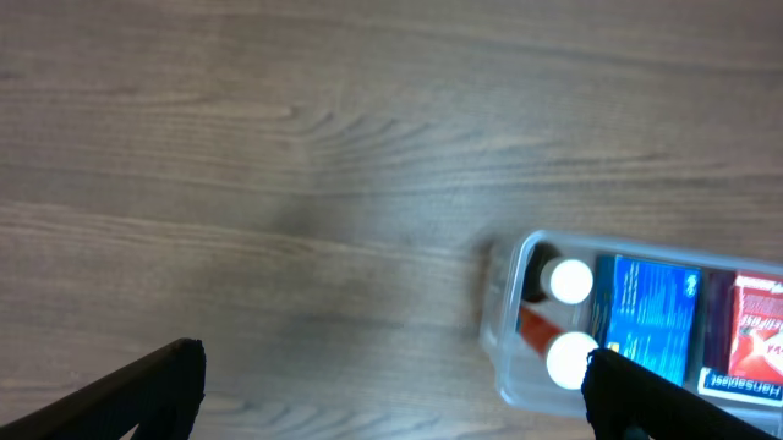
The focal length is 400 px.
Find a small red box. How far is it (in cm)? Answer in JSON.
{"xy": [756, 325], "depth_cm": 32.2}
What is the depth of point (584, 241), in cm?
37.3
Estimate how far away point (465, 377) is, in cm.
38.5
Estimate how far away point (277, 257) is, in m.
0.377
